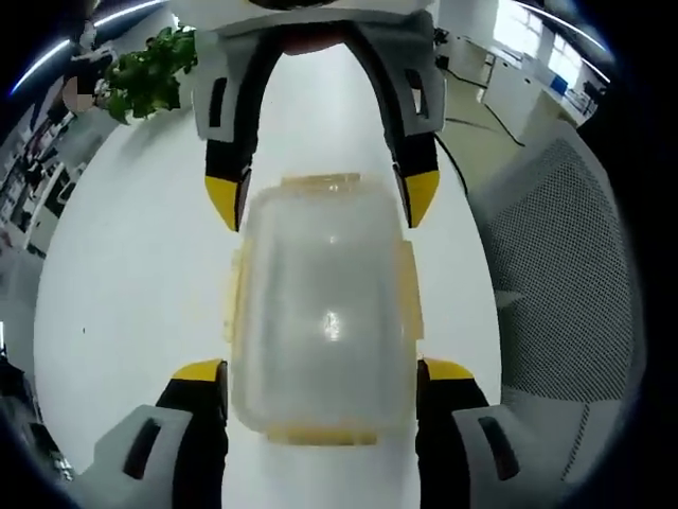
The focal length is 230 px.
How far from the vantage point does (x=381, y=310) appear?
0.600 feet

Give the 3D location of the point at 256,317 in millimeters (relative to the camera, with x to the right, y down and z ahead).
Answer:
(-68, 54, 189)

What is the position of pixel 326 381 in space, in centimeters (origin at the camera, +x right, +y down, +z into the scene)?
(-0.5, 9.9, 16.0)

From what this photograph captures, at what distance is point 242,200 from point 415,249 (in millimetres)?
168

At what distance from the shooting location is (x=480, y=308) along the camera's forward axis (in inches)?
7.36

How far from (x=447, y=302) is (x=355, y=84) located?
460 mm

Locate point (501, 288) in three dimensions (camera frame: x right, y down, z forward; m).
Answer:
(0.204, 0.038, 0.212)

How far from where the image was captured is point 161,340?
185mm

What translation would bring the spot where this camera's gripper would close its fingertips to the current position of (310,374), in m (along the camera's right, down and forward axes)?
(-0.015, 0.045, 0.041)

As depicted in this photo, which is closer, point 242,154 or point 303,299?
point 242,154

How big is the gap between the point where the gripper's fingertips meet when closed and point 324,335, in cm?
5.2

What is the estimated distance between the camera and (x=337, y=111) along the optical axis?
32.6 cm

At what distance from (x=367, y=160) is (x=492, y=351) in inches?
10.53

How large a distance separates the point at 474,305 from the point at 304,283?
16.8 cm

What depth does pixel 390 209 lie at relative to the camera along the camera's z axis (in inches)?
8.88

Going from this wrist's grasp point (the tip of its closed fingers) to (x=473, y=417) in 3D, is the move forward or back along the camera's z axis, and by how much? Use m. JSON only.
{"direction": "back", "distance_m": 0.074}

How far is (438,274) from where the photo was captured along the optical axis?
205mm

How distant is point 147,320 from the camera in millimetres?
194

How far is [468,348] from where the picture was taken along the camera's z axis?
172 mm

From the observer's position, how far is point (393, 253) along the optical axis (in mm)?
210

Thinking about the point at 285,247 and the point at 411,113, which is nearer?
the point at 411,113

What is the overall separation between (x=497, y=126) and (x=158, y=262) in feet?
9.133

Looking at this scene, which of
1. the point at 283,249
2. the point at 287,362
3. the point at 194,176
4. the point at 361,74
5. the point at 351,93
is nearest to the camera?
the point at 287,362

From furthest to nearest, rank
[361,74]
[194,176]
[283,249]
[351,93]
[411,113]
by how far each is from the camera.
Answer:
1. [361,74]
2. [351,93]
3. [194,176]
4. [283,249]
5. [411,113]

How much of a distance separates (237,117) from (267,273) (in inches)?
5.77

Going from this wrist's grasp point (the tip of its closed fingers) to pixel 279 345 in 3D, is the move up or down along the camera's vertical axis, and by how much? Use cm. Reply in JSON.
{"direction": "down", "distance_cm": 2.4}

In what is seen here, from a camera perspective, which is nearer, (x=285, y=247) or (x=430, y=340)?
(x=430, y=340)
